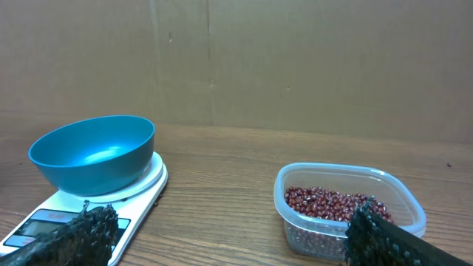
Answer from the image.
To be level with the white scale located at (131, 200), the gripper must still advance 20.1 centimetres.
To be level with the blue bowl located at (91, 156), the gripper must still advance 28.5 centimetres.
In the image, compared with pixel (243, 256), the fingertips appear higher.
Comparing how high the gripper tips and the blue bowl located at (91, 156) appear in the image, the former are lower.
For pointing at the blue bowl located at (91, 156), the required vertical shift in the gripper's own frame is down.
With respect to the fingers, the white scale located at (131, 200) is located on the left.
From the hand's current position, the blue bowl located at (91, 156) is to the left.
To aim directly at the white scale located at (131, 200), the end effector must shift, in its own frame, down.
